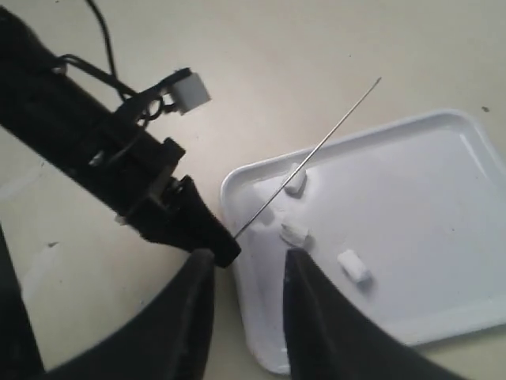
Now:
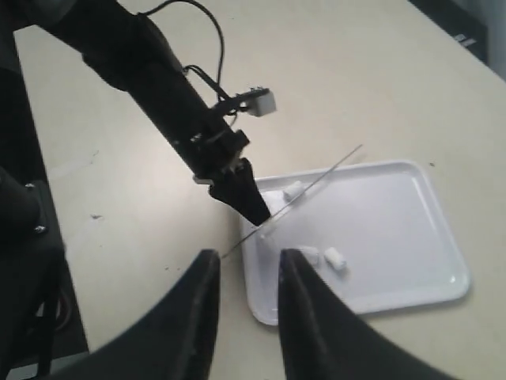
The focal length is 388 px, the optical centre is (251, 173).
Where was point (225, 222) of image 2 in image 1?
hidden
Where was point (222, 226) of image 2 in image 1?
hidden
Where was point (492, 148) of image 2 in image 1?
out of view
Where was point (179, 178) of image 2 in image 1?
hidden
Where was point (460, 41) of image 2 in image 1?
out of view
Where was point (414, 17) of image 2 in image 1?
out of view
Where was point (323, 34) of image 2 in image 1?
out of view
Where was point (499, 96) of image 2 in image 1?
out of view
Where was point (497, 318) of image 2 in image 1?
out of view
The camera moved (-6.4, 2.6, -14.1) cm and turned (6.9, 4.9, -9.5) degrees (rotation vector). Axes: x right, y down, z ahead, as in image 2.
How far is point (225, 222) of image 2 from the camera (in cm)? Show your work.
Match in image 1: hidden, so can't triangulate
Depth by eye ≈ 52.7 cm
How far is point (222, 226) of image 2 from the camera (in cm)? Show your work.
Match in image 1: hidden, so can't triangulate
Depth by eye ≈ 52.4 cm
